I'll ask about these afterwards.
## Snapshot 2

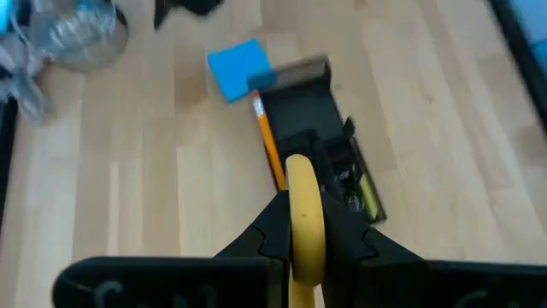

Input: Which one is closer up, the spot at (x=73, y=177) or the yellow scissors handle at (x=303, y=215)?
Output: the yellow scissors handle at (x=303, y=215)
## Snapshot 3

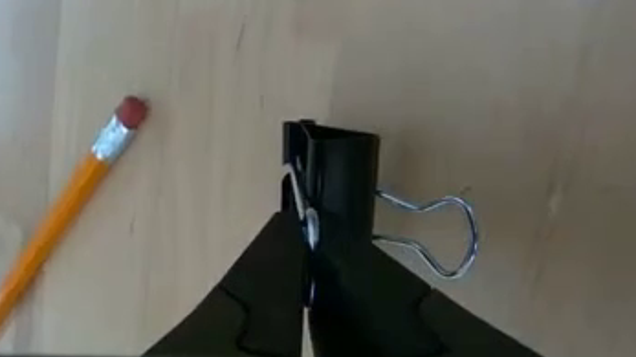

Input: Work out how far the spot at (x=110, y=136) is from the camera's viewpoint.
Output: 0.159 metres
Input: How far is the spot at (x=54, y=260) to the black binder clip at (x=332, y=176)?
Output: 0.117 metres
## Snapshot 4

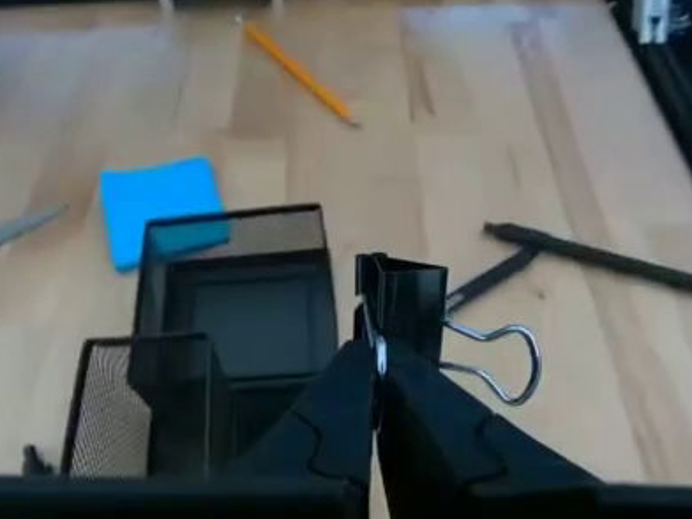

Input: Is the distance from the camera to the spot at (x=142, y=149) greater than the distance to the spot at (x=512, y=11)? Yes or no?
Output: no
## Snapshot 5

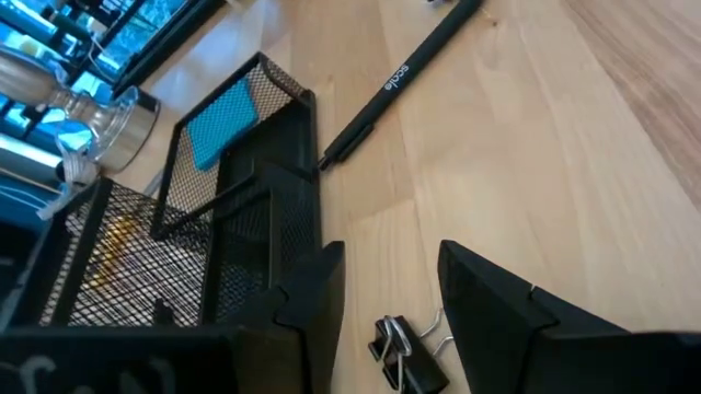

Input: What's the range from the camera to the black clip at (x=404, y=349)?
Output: 0.145 metres
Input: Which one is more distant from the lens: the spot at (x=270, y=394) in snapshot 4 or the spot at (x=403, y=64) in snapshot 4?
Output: the spot at (x=403, y=64) in snapshot 4
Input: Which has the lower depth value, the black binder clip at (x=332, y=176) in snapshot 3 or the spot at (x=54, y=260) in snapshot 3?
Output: the black binder clip at (x=332, y=176) in snapshot 3
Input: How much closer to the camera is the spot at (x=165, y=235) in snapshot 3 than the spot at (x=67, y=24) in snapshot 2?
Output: 0.227 metres
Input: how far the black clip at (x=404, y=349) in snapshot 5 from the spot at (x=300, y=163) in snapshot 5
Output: 0.145 metres
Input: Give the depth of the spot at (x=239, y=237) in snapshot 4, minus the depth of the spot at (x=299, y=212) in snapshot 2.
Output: 0.292 metres
